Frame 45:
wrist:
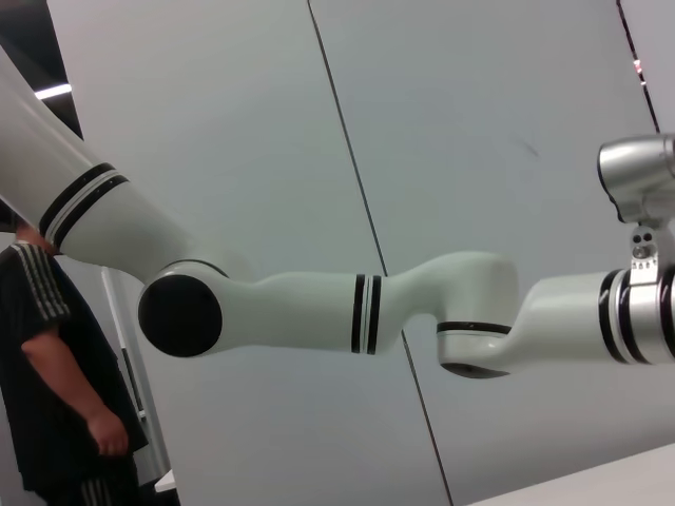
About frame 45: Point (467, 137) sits 88 centimeters from the camera.
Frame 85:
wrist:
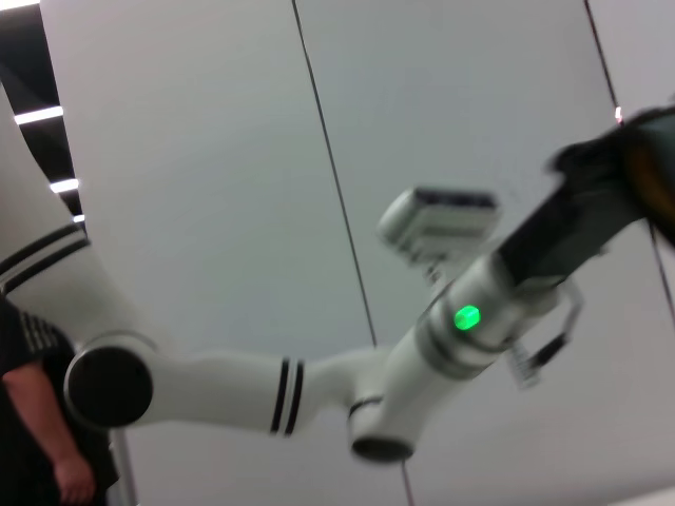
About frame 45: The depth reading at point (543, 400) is 85 centimeters.
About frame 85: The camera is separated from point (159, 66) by 95 centimeters.
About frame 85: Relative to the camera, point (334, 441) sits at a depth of 88 centimeters.
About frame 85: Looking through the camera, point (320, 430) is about 88 centimeters away.
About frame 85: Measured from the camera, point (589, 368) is 85 centimeters away.
